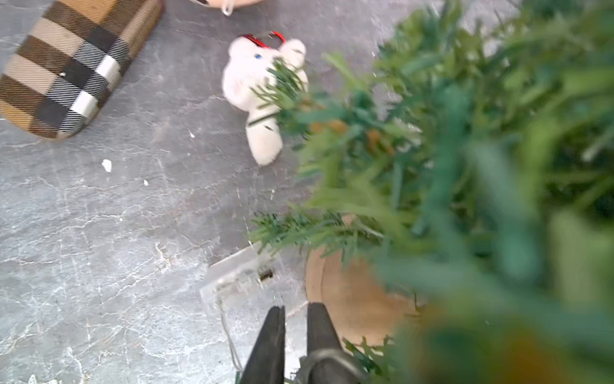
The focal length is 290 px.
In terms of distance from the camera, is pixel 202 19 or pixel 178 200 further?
pixel 202 19

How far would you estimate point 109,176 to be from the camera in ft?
0.771

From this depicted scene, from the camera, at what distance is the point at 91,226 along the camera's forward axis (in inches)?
8.99

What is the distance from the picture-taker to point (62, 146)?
0.230 m

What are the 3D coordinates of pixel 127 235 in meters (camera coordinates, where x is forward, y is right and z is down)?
(0.234, -0.145, 0.032)

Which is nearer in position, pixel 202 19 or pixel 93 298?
pixel 93 298

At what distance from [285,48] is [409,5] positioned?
18.1cm

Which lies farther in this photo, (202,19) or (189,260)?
(202,19)

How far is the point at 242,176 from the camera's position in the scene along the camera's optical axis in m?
0.259

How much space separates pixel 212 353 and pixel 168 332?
3.7cm

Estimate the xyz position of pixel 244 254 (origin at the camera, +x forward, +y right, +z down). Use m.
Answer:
(0.252, -0.054, 0.049)

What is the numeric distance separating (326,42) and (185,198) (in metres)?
0.204

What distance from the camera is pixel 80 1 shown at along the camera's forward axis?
0.692 feet

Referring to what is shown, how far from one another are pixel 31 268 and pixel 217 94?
19.2 centimetres

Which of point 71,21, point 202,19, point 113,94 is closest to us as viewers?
point 71,21

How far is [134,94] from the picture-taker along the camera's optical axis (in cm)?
24.7

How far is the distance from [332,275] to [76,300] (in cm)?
20.0

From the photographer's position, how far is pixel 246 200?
25.8 centimetres

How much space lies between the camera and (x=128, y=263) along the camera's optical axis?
231 mm

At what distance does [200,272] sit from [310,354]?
185mm

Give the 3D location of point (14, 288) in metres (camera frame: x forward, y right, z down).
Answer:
(0.213, -0.215, 0.066)

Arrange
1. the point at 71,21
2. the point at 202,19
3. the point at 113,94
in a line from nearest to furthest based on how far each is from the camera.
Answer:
the point at 71,21
the point at 113,94
the point at 202,19

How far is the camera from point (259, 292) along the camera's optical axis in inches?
9.88
